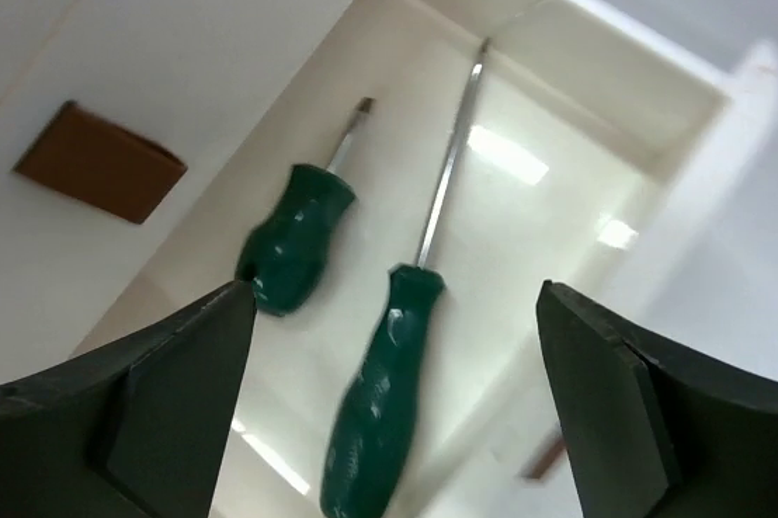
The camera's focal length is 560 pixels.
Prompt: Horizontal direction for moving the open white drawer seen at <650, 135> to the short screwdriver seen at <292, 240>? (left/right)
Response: left

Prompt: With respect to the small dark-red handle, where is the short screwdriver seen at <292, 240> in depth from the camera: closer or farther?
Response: farther

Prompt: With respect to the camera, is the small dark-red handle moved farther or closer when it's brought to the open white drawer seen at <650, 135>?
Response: farther

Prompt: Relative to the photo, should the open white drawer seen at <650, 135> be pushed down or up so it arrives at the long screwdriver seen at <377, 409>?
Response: down

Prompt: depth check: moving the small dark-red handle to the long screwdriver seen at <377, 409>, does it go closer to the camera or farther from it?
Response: farther

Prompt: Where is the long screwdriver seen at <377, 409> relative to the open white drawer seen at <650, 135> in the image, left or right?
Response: left

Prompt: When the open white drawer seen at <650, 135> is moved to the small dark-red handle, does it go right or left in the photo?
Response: left

